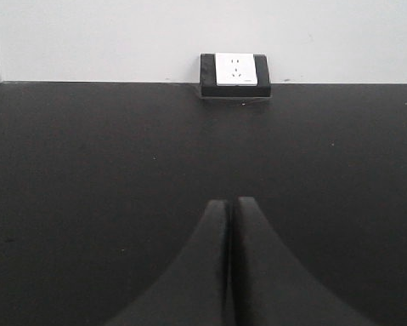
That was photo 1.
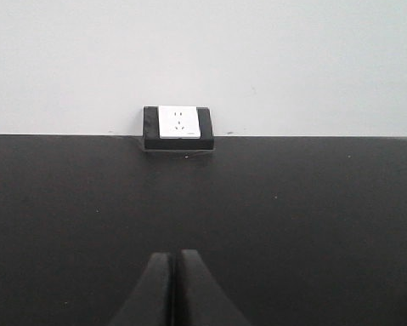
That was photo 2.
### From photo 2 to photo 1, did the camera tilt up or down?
Down.

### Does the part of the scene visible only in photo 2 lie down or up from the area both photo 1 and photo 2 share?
Up.

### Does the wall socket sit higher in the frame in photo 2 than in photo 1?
No.

